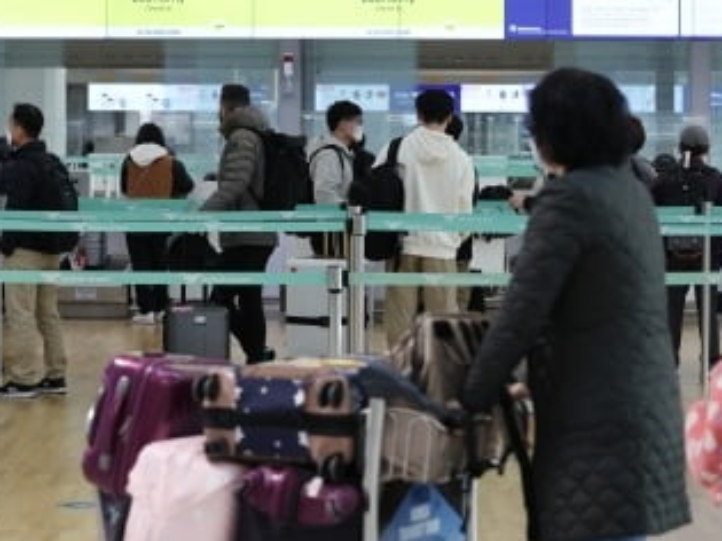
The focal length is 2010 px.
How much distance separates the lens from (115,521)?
14.6ft

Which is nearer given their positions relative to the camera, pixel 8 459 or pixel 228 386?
pixel 228 386

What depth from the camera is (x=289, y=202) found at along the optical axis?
35.5 ft

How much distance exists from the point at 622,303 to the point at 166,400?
981 millimetres

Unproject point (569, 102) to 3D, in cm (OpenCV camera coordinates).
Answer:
(43, -35, 417)

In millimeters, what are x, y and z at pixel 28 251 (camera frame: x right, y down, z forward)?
(-1790, -105, 10753)

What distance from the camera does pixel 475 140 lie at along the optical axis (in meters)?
15.9

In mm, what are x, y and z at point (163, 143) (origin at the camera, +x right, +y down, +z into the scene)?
(-1475, -952, 14972)

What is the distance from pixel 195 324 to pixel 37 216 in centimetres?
101

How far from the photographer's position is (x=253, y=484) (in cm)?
404

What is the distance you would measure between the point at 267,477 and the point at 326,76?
39.0 ft

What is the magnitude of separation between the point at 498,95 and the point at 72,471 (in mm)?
8001

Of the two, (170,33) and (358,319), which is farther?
(170,33)

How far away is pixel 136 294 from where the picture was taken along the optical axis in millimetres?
16159

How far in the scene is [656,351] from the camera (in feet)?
13.8

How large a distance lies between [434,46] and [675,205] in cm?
352

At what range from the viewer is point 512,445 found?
419cm

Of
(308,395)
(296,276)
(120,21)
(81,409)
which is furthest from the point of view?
(120,21)

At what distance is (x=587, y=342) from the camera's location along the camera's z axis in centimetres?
414

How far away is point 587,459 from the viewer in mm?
4114

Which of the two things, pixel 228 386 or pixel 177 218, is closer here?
pixel 228 386

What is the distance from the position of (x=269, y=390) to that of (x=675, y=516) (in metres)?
0.90

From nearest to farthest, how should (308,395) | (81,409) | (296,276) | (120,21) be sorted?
(308,395)
(296,276)
(81,409)
(120,21)
